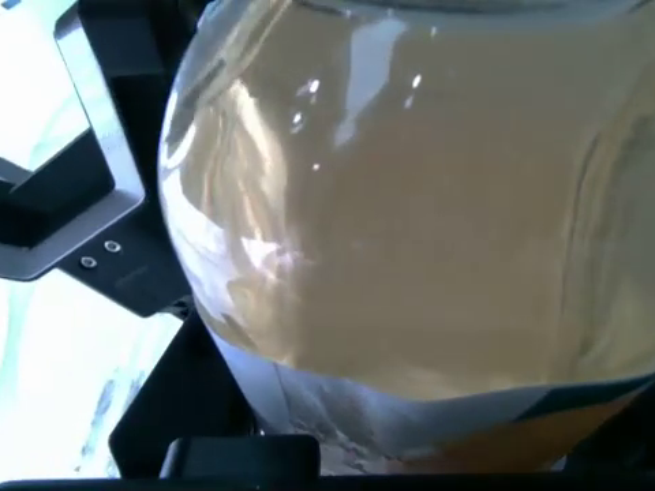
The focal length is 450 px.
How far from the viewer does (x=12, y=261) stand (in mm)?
232

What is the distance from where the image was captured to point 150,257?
0.24 m

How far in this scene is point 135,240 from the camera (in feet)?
0.78

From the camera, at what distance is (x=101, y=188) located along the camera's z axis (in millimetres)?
220

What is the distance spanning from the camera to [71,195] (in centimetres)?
22.9

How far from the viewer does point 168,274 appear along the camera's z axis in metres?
0.26

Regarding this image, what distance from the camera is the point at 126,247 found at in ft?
0.78

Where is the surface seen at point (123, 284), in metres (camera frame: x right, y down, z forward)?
(-0.115, 0.022, 0.256)

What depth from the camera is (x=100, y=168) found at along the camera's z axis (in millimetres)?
217

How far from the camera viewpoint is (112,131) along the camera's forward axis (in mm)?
187
